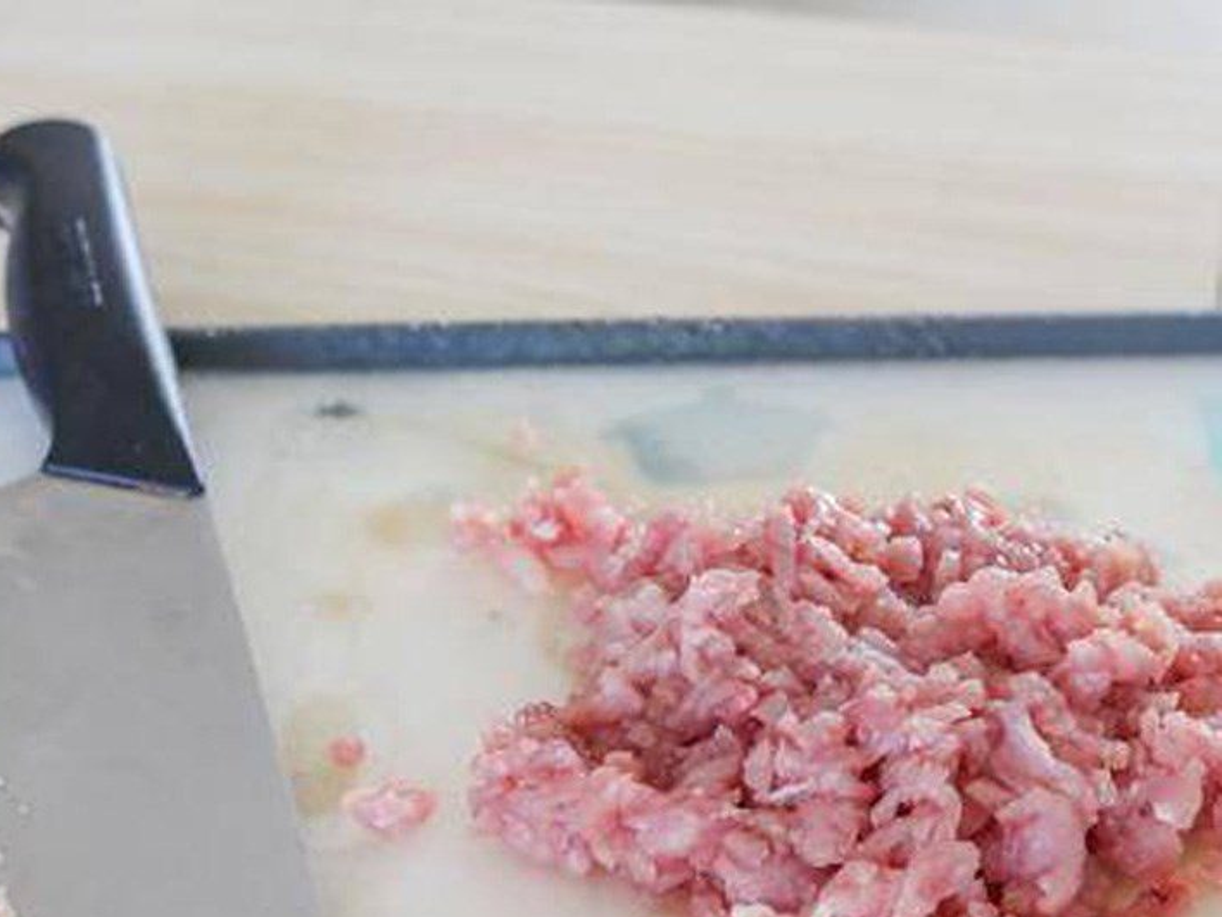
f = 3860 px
The black knife handle is at a depth of 107.2 centimetres.
Taking depth into account, the spot at (118, 824) and the black knife handle at (83, 309) are 18.6 centimetres apart.
Measured in 3D, the distance from the spot at (145, 375) to the spot at (1026, 750) is 27.6 centimetres.
